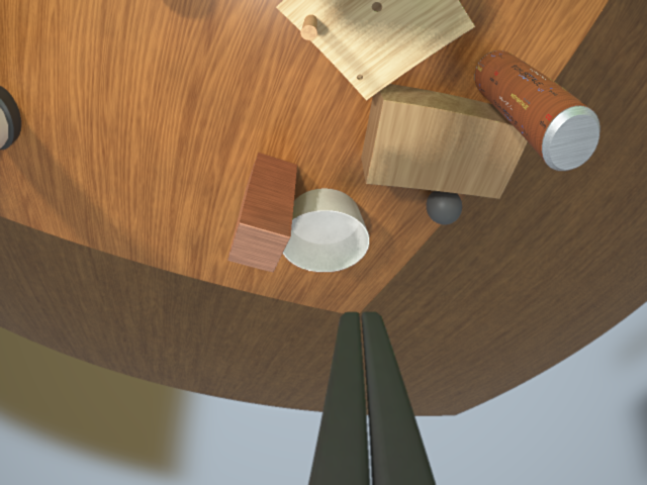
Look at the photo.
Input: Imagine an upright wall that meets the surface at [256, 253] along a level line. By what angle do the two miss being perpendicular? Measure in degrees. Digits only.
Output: 0
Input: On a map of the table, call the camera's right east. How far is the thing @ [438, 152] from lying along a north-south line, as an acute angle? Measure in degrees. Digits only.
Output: 84
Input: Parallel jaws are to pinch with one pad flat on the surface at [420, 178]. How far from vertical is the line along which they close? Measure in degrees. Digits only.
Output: 0
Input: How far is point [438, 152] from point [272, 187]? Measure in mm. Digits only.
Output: 157
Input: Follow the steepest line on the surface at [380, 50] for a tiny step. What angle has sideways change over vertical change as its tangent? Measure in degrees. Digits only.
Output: 90
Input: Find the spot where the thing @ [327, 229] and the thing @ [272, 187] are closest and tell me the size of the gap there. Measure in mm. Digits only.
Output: 7
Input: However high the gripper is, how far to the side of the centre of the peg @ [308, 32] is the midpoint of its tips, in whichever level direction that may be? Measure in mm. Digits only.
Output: 52
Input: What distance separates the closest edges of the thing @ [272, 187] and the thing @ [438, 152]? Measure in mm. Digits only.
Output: 68
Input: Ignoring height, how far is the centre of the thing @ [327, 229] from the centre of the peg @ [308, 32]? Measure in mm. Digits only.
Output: 233
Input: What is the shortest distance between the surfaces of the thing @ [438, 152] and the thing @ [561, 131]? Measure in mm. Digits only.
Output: 6
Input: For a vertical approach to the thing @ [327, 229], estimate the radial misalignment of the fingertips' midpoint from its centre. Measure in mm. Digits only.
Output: 184
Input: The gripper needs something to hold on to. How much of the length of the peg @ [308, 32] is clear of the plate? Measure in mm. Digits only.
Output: 56
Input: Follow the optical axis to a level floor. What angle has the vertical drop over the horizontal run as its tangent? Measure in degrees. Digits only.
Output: 43
